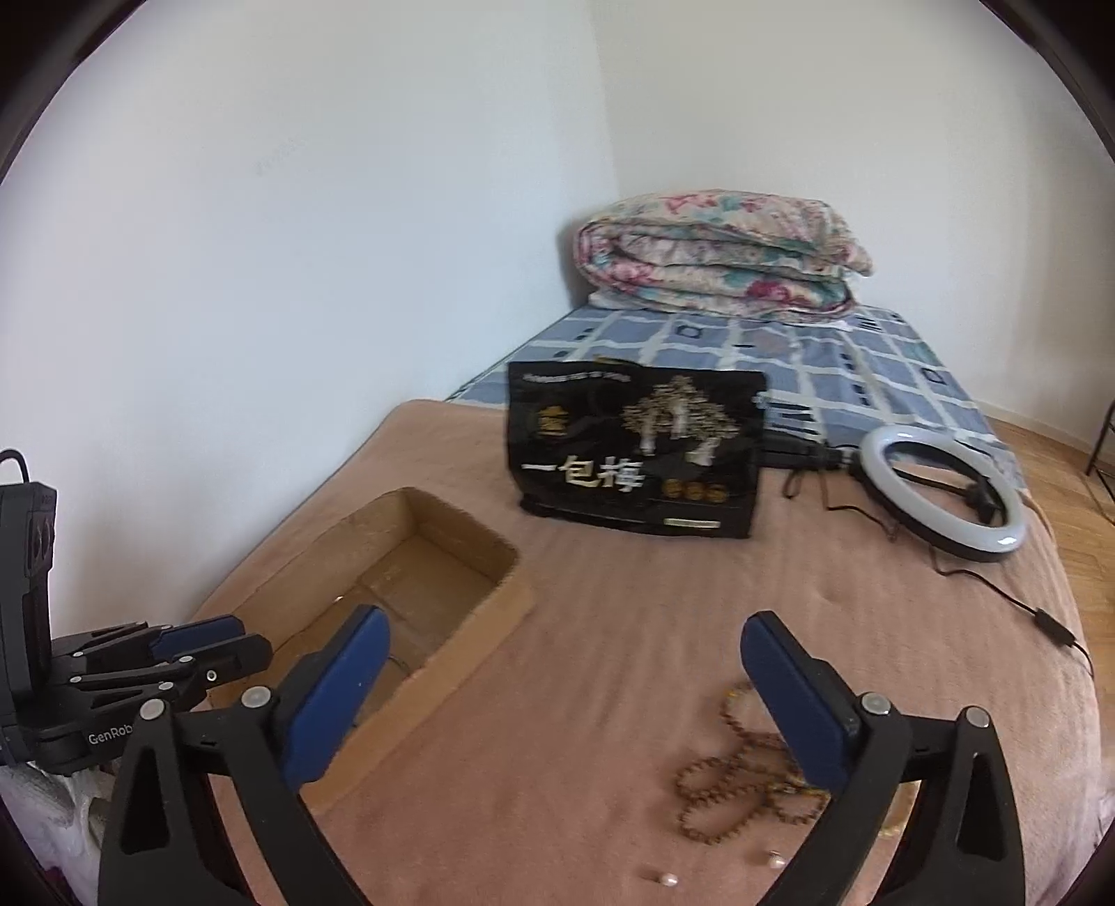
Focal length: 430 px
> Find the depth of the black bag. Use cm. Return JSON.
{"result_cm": 37.8}
